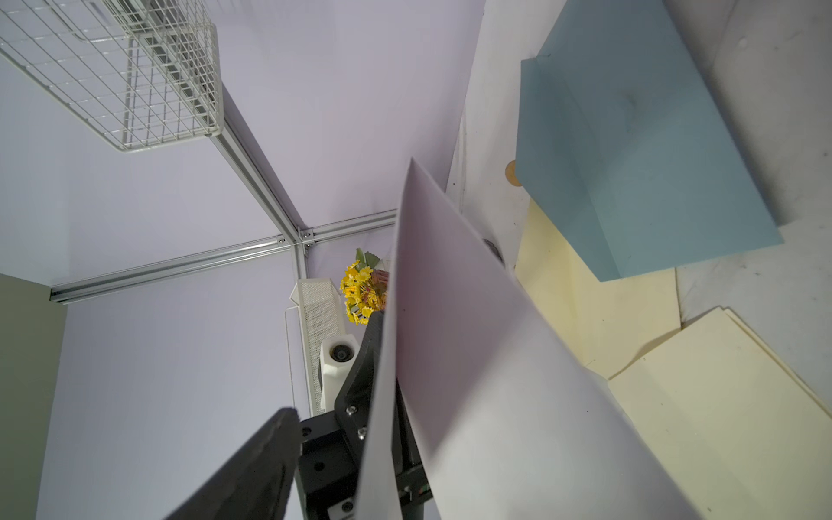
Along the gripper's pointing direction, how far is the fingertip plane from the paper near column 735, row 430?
6.4 cm
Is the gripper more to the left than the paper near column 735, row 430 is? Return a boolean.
true
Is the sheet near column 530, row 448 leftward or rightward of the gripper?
right
